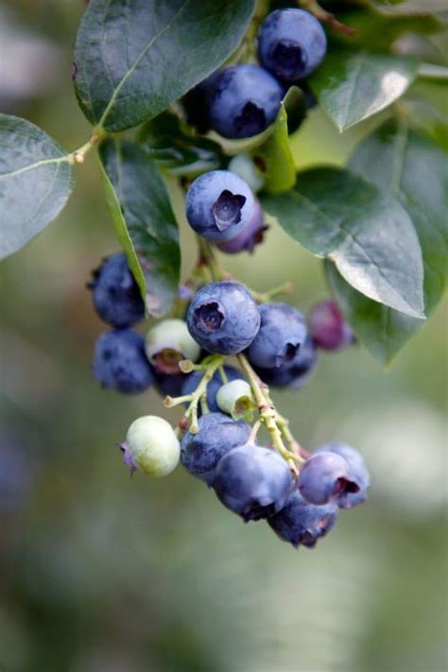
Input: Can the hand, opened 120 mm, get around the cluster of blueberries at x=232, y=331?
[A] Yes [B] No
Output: [A] Yes
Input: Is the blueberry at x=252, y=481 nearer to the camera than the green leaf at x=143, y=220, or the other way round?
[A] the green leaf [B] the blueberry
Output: [B] the blueberry
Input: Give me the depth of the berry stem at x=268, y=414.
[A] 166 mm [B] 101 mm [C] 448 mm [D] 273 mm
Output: [D] 273 mm
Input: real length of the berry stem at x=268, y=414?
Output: 26 mm
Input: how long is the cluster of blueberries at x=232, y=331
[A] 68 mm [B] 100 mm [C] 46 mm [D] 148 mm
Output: [B] 100 mm
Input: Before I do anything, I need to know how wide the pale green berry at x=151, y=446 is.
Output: 12 mm
